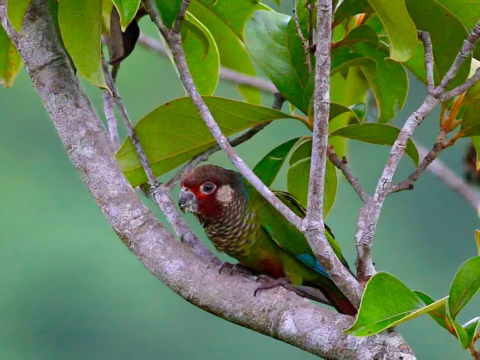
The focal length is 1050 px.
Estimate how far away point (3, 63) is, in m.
0.754
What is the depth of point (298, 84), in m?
0.658
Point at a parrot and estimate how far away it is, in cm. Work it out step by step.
Location: (259, 234)
Edge pixels: (184, 175), (356, 311)
Apparent size = sqrt((356 - 184)^2 + (311 - 175)^2) = 219 px
Real size ≈ 16.4 cm
Distance = focal length * real size / apparent size = 1050 * 16.4 / 219 = 78.6 cm
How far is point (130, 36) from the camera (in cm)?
67.8
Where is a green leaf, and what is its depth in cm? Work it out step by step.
Location: (185, 132)
Edge pixels: (117, 158), (286, 114)
Apparent size = sqrt((286 - 117)^2 + (158 - 114)^2) = 175 px
Real size ≈ 11.0 cm
Distance = focal length * real size / apparent size = 1050 * 11.0 / 175 = 66.0 cm
